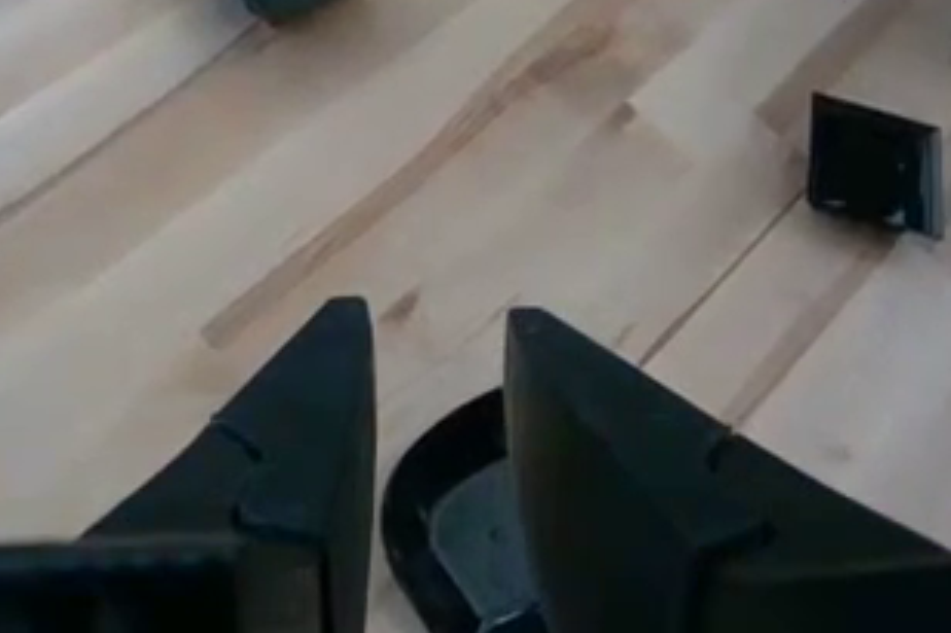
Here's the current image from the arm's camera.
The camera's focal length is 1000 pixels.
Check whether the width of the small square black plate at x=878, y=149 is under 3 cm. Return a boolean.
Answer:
False
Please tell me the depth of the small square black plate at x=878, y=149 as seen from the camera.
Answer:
45.6 cm
